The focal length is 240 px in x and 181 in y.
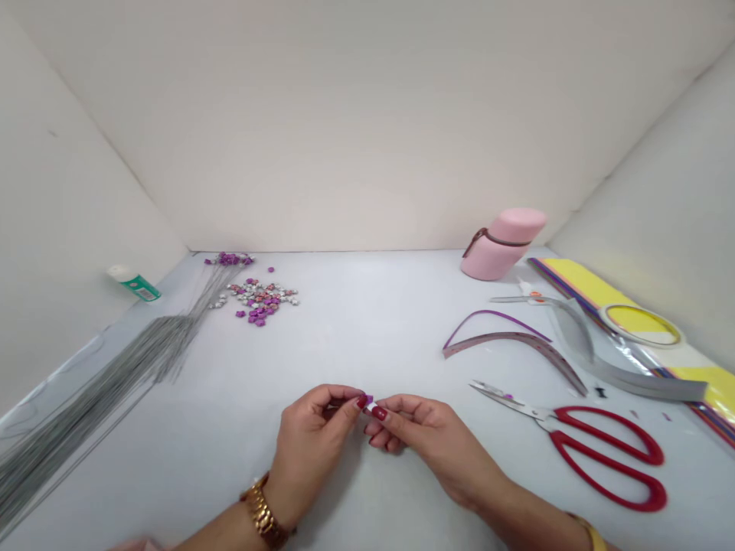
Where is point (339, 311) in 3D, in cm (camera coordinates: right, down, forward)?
(-5.0, 7.9, 39.6)

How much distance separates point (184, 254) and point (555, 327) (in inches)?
27.82

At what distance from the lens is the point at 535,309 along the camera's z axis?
1.454 feet

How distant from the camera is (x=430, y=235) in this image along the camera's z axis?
0.59 metres

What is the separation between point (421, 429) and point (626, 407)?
0.913ft

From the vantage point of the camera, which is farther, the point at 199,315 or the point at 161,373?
the point at 199,315

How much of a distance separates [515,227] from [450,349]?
0.27 m

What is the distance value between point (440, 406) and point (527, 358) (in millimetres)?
193

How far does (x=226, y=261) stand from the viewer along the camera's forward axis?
17.92 inches

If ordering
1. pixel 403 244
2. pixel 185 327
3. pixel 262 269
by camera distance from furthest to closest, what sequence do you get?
pixel 403 244 → pixel 262 269 → pixel 185 327

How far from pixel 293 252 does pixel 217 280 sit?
0.583ft

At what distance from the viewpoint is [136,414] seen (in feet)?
0.79

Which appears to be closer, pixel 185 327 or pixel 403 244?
pixel 185 327

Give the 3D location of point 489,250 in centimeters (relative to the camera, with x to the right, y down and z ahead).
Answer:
(20.3, -5.7, 44.5)

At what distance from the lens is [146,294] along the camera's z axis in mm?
340

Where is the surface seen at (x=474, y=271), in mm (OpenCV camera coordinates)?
(197, -12, 488)

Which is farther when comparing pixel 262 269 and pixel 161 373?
pixel 262 269

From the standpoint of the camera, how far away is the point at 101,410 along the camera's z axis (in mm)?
236

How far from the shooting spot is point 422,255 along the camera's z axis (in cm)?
55.9

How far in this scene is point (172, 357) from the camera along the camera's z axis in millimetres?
294

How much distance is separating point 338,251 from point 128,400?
0.47 m

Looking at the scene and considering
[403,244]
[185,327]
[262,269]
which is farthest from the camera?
[403,244]

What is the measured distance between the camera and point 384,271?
49.7 cm
